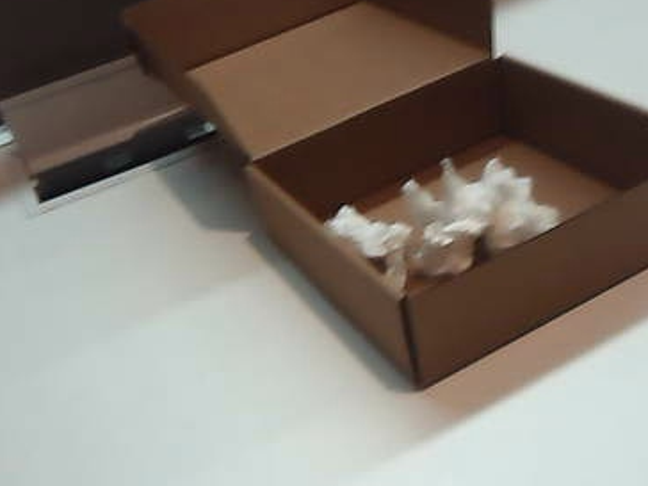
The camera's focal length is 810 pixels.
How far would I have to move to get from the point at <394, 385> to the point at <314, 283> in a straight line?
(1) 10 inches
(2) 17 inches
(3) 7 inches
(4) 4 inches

4

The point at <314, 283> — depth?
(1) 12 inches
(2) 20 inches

2

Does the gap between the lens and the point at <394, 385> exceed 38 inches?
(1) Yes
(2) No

2

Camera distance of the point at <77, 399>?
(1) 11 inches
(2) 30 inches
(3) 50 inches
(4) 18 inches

4

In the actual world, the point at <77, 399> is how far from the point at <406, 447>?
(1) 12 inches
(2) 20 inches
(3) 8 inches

3

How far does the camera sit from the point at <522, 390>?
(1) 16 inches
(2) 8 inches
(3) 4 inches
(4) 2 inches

1

